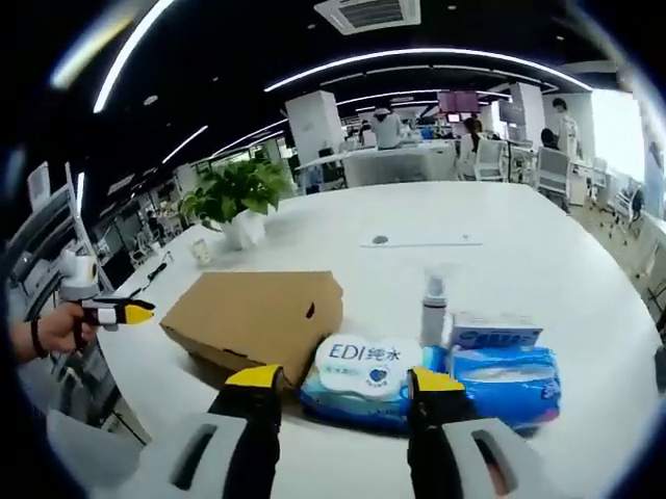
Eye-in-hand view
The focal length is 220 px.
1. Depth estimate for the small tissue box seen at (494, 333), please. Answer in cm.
Maybe 18.7 centimeters.
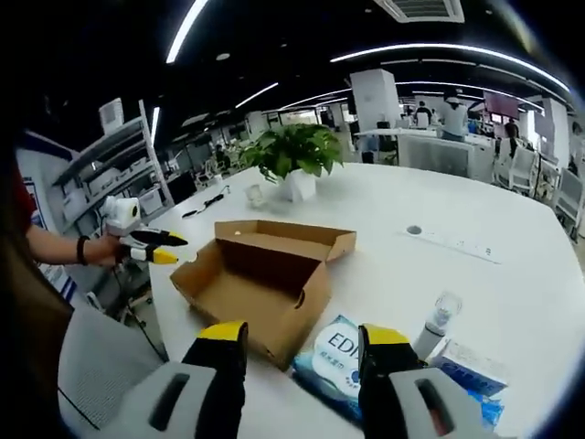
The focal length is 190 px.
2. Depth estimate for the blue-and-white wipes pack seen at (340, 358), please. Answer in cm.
Maybe 17.4 centimeters.
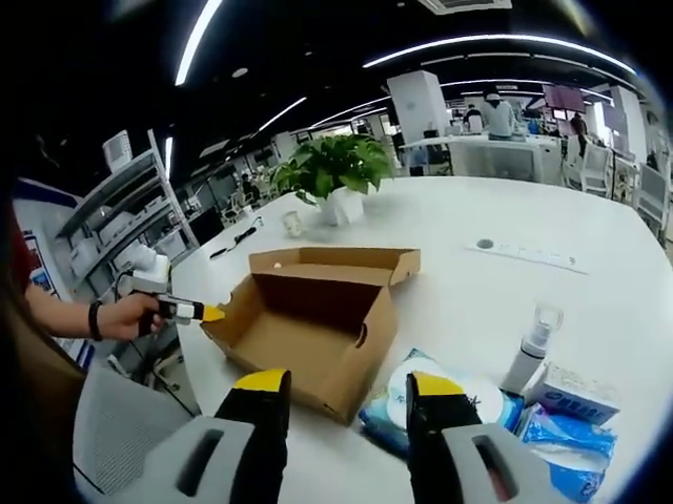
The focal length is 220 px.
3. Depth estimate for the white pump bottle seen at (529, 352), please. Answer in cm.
Maybe 13.4 centimeters.
